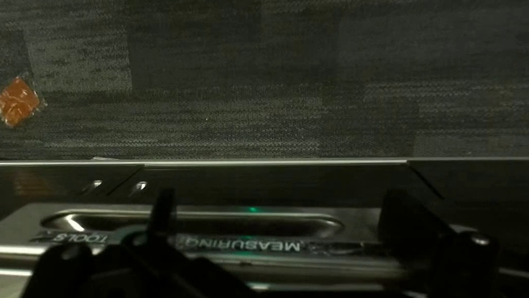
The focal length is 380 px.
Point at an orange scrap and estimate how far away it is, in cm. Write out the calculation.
Location: (16, 101)
Endpoints: (4, 88), (29, 117)
Span in pixels = sqrt((29 - 4)^2 + (117 - 88)^2) = 38 px
True span ≈ 10.7 cm
Distance = focal length * true span / span in pixels = 380 * 10.7 / 38 = 107.0 cm
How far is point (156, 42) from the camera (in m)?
0.977
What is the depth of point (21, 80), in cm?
107.8
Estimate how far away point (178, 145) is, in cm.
107.0
